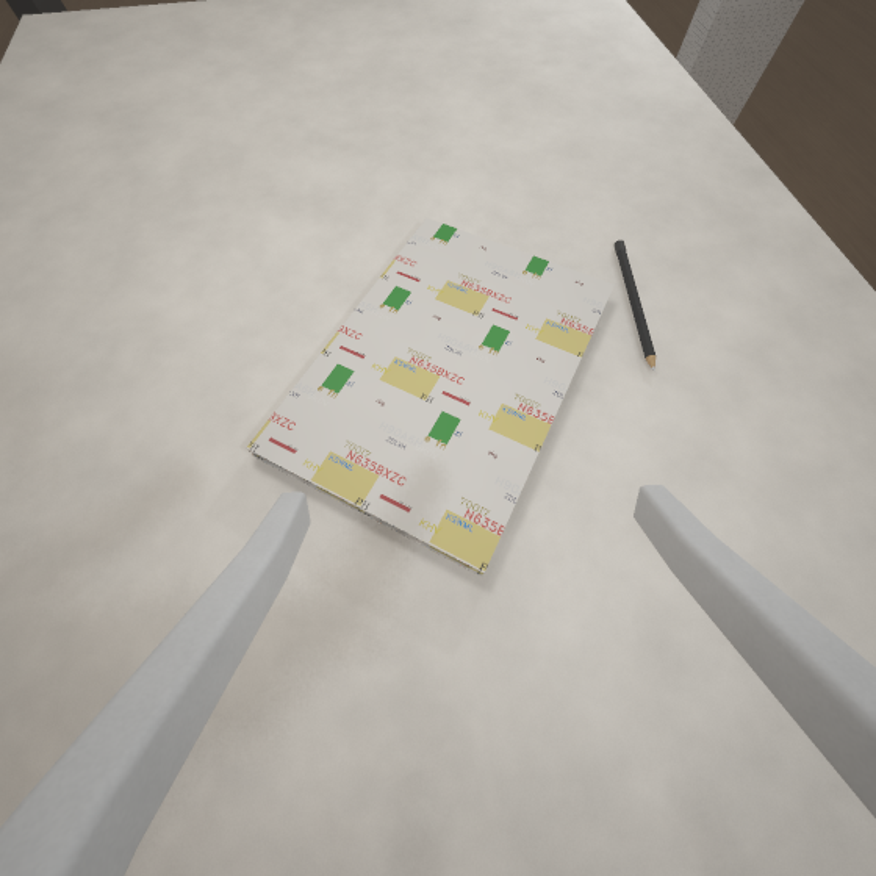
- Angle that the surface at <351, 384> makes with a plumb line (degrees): 90 deg
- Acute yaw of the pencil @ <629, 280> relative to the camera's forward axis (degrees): 1 deg
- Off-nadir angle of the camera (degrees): 26 deg
